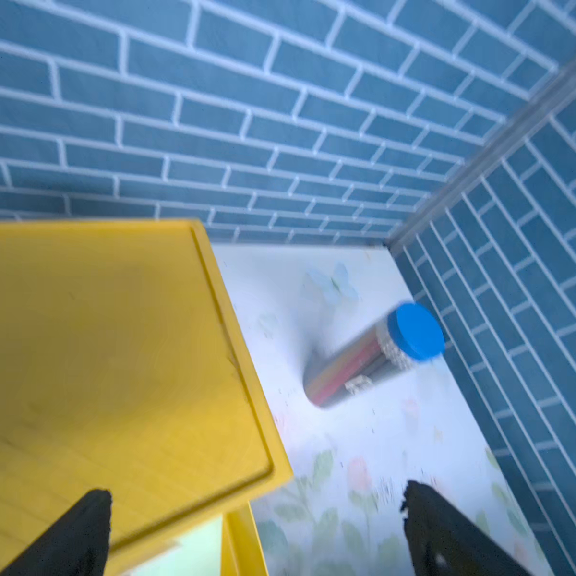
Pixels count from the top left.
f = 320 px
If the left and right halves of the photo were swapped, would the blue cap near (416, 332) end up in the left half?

Yes.

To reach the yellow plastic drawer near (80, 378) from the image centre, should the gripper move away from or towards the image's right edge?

Away from.

